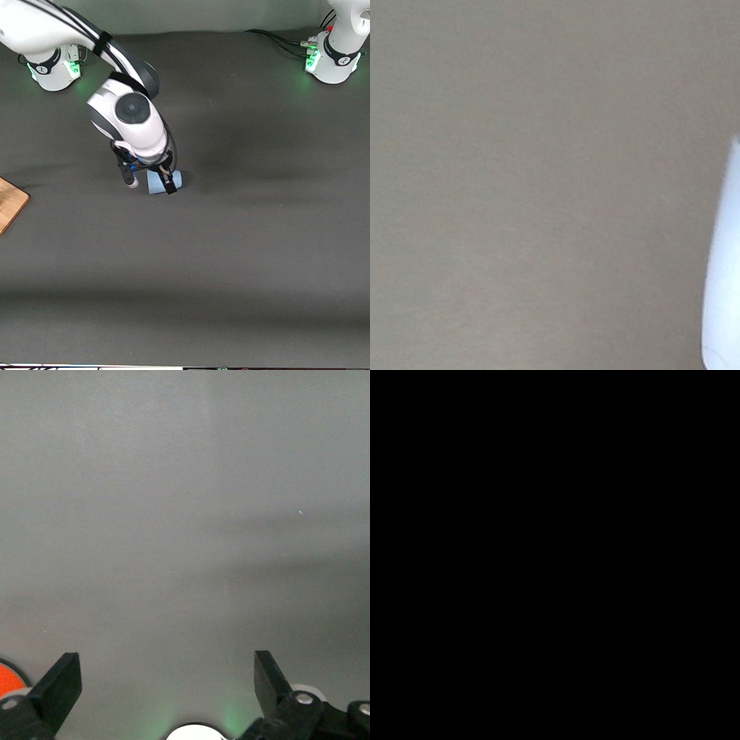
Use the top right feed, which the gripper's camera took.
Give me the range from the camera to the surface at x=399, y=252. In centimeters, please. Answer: 35.6 cm
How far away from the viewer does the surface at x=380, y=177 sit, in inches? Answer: 13.9 in
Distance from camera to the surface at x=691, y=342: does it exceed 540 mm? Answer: no
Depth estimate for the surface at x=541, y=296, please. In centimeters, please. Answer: 33.9 cm
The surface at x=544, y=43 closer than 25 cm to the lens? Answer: no
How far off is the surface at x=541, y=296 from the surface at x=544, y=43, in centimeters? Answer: 13.1 cm
